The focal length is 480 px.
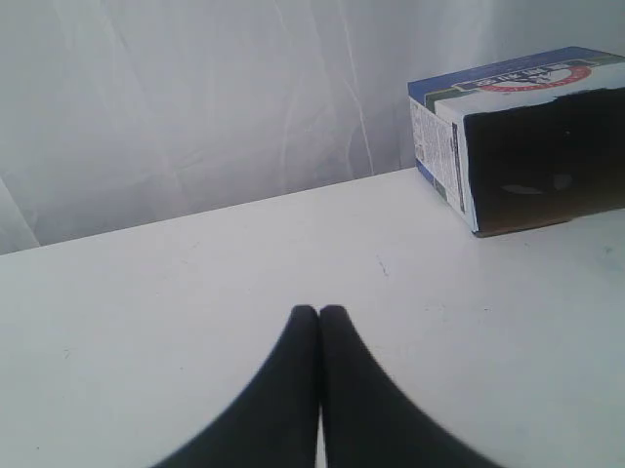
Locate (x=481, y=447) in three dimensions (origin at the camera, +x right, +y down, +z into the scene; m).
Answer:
(0.107, 0.147, 0.304)

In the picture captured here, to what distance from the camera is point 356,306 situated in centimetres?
45.8

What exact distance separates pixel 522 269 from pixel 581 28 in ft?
1.579

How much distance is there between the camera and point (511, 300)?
16.71 inches

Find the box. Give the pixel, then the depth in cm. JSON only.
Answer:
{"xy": [527, 137], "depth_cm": 49.3}

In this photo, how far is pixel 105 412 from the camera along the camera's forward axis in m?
0.393

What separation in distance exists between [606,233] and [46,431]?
21.34 inches

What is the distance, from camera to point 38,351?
0.491 m

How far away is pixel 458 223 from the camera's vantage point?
1.855ft

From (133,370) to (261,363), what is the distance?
0.394 feet

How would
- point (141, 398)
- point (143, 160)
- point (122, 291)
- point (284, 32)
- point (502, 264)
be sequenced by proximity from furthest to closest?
1. point (143, 160)
2. point (284, 32)
3. point (122, 291)
4. point (502, 264)
5. point (141, 398)

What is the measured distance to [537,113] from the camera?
472 mm

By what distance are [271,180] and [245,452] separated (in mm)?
762

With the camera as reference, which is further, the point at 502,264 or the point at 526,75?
the point at 526,75

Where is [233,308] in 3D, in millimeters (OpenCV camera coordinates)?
(-80, 99, 493)

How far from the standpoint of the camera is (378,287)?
0.481 m

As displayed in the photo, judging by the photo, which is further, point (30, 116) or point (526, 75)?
point (30, 116)

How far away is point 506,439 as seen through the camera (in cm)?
30.5
